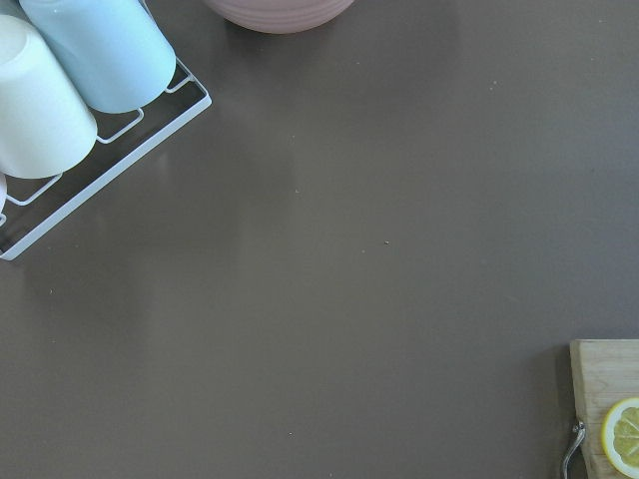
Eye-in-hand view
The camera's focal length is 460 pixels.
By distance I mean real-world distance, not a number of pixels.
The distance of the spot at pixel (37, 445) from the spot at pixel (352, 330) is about 260 mm.
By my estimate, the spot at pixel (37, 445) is 357 mm from the camera.
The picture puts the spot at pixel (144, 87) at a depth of 306 mm.
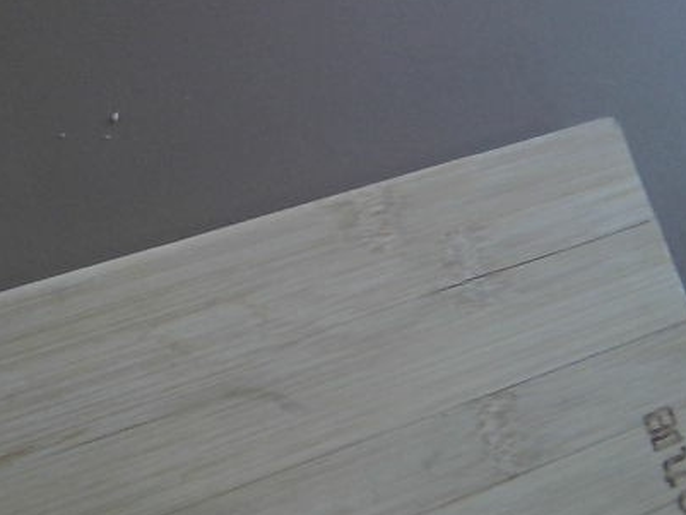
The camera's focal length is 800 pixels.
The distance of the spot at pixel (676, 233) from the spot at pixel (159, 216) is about 165 mm.
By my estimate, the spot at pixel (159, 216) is 218 mm from the camera.
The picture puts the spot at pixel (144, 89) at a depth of 225 mm.
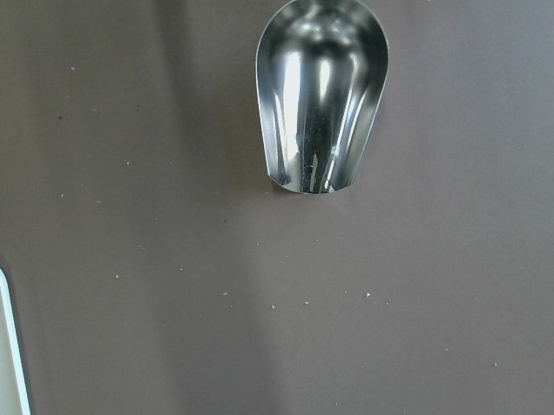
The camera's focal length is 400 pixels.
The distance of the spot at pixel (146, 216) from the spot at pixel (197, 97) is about 110 mm.
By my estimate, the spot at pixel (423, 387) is 340 mm from the camera.
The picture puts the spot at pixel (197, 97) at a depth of 338 mm.
